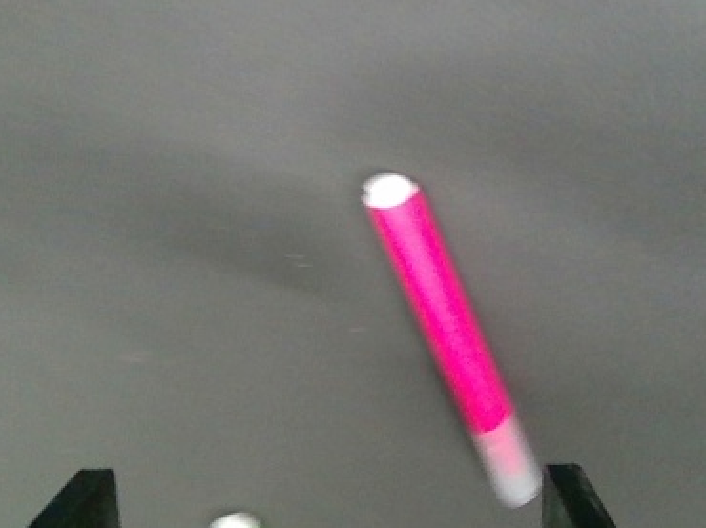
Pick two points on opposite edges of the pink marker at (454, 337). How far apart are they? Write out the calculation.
Real size ≈ 1.7 cm
Opposite edges: (431, 348), (478, 327)
Size in the image = √((478 − 431)² + (348 − 327)²) = 51 px
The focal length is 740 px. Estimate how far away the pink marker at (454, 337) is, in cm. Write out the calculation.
Distance = focal length × real size / size in the image = 740 × 1.7 / 51 = 24.7 cm
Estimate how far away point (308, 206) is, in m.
0.247
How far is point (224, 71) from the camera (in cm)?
23.1
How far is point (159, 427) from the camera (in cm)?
29.8
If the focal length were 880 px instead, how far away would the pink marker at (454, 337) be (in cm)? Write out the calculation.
Distance = focal length × real size / size in the image = 880 × 1.7 / 51 = 29.3 cm
